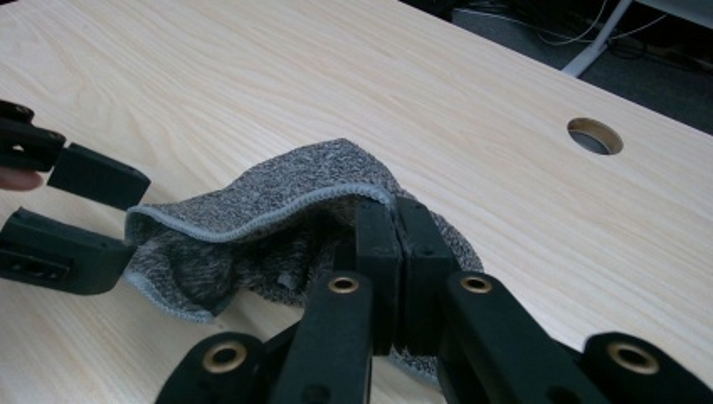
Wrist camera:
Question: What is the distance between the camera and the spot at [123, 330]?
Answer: 19.7 centimetres

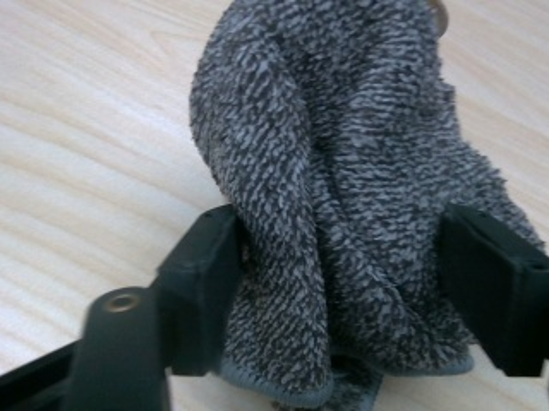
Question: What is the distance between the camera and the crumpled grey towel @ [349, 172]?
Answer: 10.3 centimetres

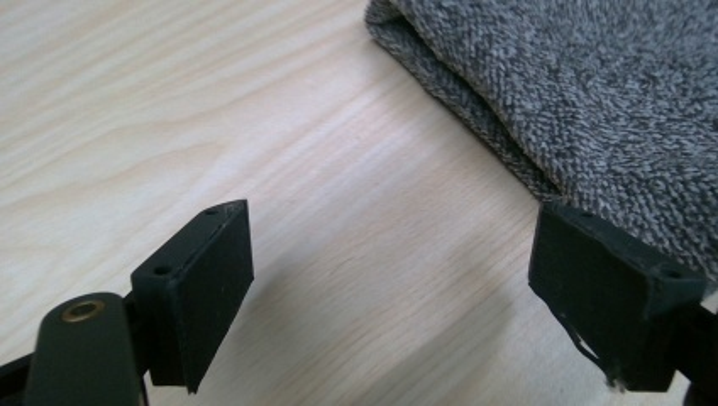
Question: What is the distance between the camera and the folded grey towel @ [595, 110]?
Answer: 11.7 centimetres

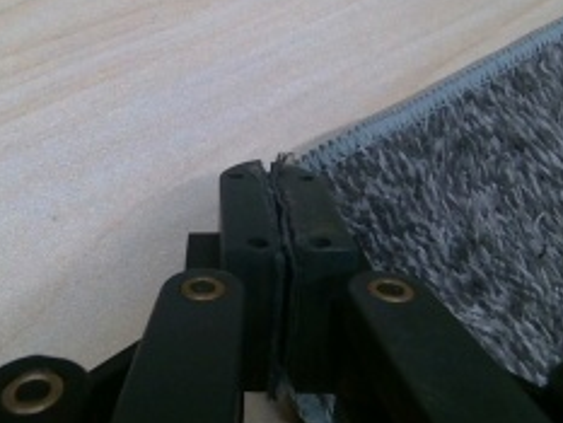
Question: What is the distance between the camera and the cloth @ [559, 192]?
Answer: 11.4 centimetres

